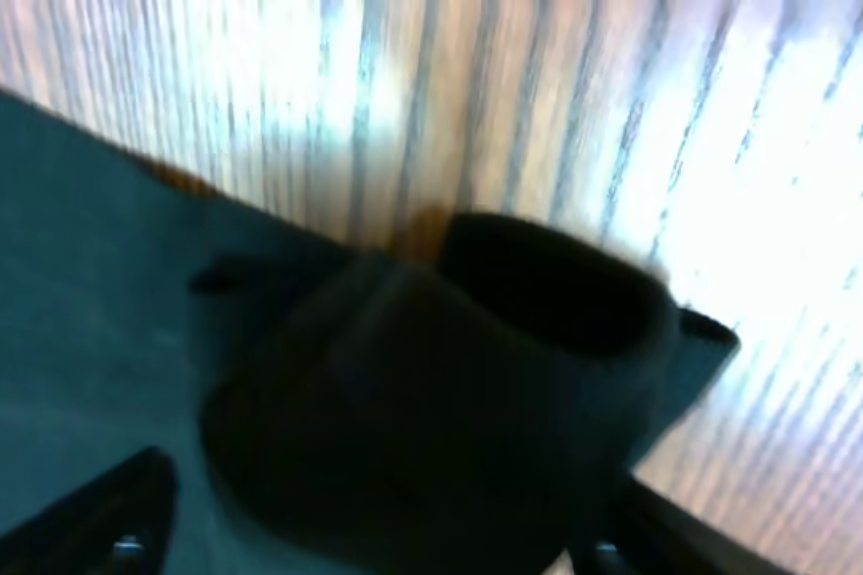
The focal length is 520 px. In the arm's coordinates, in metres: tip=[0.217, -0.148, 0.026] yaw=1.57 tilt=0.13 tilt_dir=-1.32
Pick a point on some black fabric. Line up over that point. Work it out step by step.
Black fabric: pixel (29, 226)
Spot straight below the gripper: (383, 366)
Error right in the picture ≈ -0.085 m
Error up in the picture ≈ 0.032 m
Picture right, in the arm's axes = (cos(yaw), sin(yaw)) = (cos(1.57), sin(1.57)) = (0.001, 1.000)
Picture up, in the arm's axes = (-sin(yaw), cos(yaw)) = (-1.000, 0.001)
Move = error right * picture right + error up * picture up = -0.085 * (0.001, 1.000) + 0.032 * (-1.000, 0.001) = (-0.032, -0.085) m
Goal = tip + move = (0.217, -0.148) + (-0.032, -0.085) = (0.185, -0.233) m
Length of the move = sqrt((-0.032)^2 + (-0.085)^2) = 0.091 m
Lined up before moving (within 0.02 m)? 0.091 >= 0.02, so no
